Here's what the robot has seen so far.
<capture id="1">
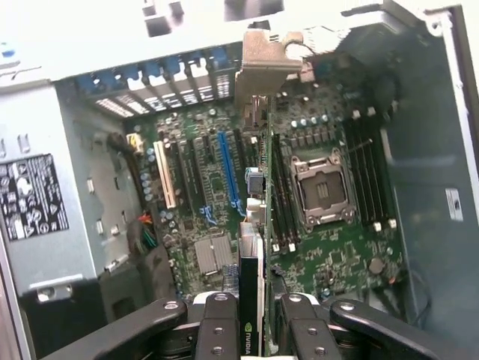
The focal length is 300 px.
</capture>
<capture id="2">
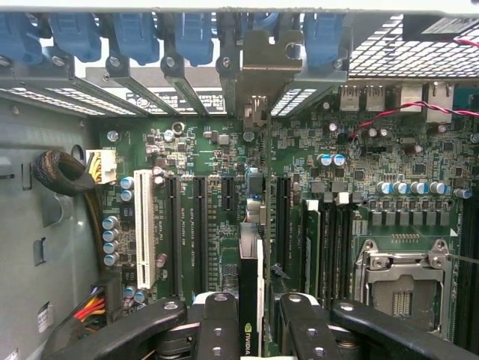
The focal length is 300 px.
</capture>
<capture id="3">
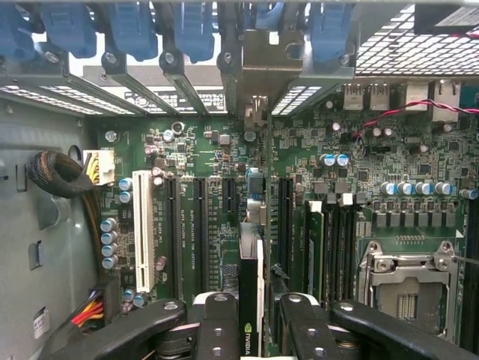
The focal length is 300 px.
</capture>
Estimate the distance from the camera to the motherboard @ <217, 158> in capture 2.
About 219 millimeters.
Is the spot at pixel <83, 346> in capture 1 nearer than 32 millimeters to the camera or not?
Nope.
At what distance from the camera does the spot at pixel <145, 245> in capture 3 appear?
About 207 millimeters.
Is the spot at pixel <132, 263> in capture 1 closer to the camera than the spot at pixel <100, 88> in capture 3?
Nope.
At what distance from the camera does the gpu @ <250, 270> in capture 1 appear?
About 125 millimeters.
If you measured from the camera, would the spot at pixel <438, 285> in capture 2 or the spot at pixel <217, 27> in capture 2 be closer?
The spot at pixel <217, 27> in capture 2.
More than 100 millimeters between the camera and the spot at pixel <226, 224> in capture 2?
Yep.
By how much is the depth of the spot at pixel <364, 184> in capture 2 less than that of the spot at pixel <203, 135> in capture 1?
165 millimeters.
